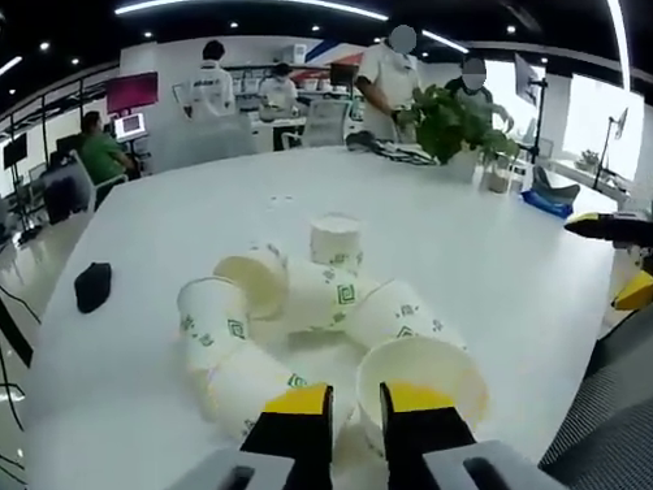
Question: How far back from the lens is the spot at pixel (x=514, y=272)?
1. 150 mm 2. 228 mm 3. 529 mm 4. 348 mm
Answer: 4

Question: From this vantage point, how far off is the spot at pixel (x=586, y=270)?
1. 675 mm 2. 344 mm
Answer: 2

Question: Estimate the distance that separates the spot at pixel (x=271, y=254) and the spot at pixel (x=514, y=272).
1. 350 mm 2. 611 mm
Answer: 1

Question: Determine whether the spot at pixel (x=375, y=322) is positioned at a distance of less than 280 mm from the camera.
1. No 2. Yes
Answer: 2

